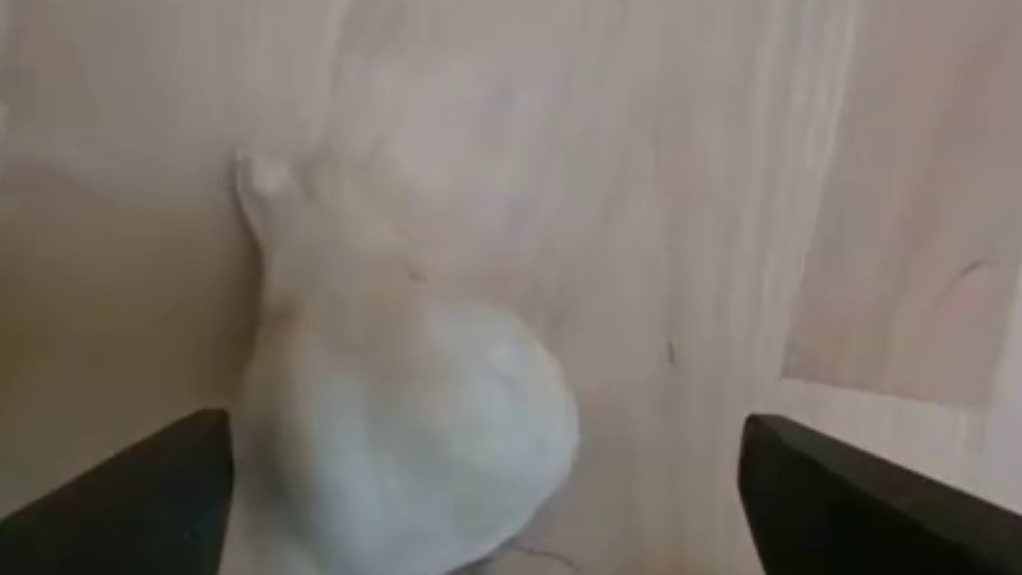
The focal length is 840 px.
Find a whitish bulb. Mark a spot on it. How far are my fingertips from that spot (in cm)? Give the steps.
Where the fingertips would meet: at (494, 452), depth ≈ 10.9 cm
Whitish bulb: at (404, 410), depth ≈ 10.3 cm
Ahead = object depth − fingertip depth = 10.3 − 10.9 = -0.6 cm
Right of the fingertips ≈ -1.2 cm
Down from the fingertips ≈ -0.6 cm
Distance = √(ahead² + right² + down²) = √((-0.6)² + (-1.2)² + (-0.6)²) = 1.5 cm
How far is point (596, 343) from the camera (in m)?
0.15
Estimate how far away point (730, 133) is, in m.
0.15
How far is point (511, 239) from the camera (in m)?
0.14
